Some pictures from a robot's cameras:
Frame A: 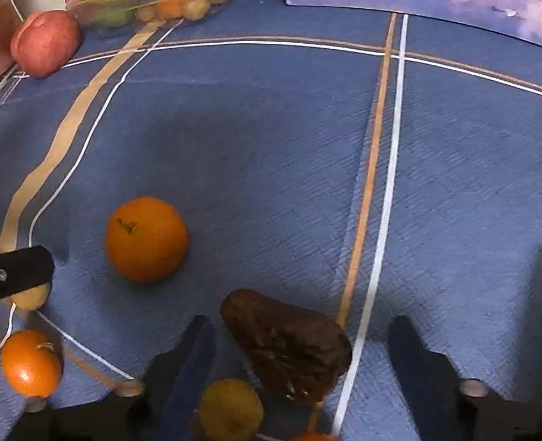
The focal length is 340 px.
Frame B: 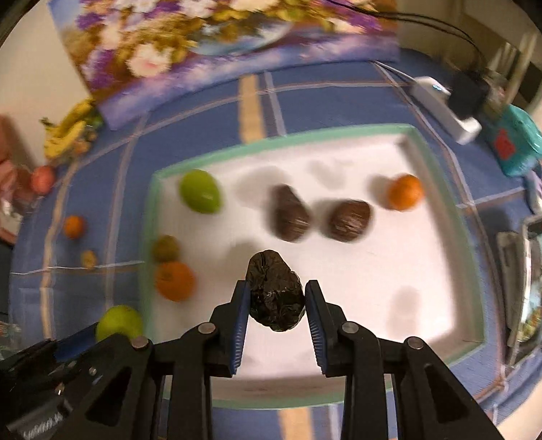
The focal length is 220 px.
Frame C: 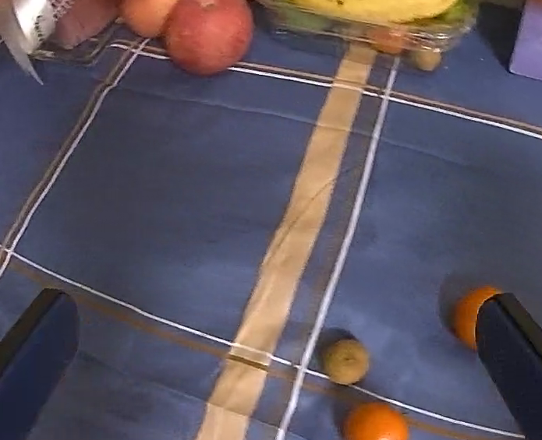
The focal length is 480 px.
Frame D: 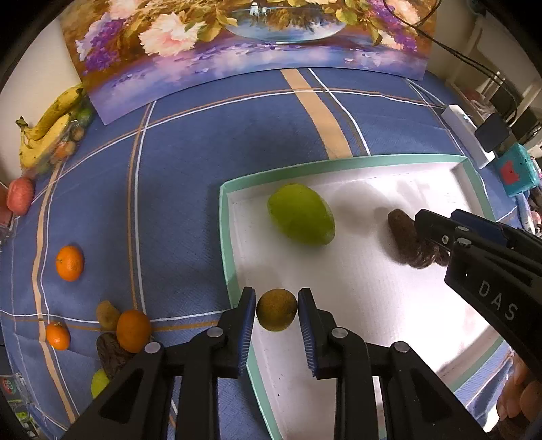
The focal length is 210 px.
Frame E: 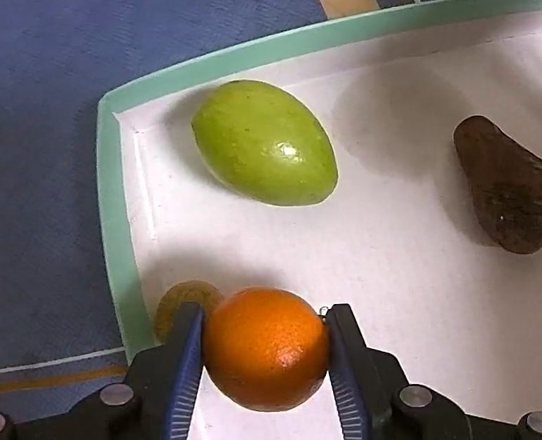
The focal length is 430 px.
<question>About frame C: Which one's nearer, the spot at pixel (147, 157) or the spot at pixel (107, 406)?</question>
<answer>the spot at pixel (107, 406)</answer>
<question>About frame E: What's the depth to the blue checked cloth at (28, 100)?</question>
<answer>18.0cm</answer>
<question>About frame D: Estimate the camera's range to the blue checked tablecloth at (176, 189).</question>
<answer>17.6cm</answer>
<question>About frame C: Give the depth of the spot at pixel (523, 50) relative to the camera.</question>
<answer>34.9cm</answer>
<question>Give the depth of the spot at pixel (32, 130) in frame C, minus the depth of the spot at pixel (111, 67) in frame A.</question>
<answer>13.1cm</answer>
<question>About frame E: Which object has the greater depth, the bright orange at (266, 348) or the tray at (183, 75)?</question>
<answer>the tray</answer>
